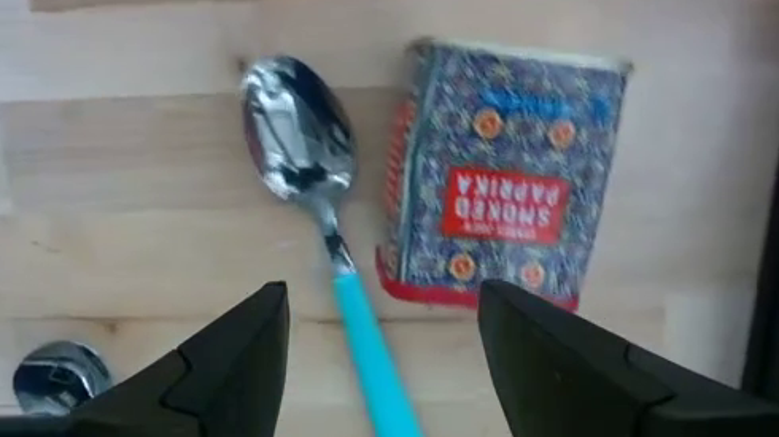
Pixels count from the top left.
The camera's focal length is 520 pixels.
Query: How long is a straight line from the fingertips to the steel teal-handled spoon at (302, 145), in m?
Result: approximately 0.091 m
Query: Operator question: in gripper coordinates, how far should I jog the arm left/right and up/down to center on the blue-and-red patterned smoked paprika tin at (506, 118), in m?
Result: right 0.037 m / up 0.031 m
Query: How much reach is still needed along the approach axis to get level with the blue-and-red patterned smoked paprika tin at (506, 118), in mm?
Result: approximately 58 mm
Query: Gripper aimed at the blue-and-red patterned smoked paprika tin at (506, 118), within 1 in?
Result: no
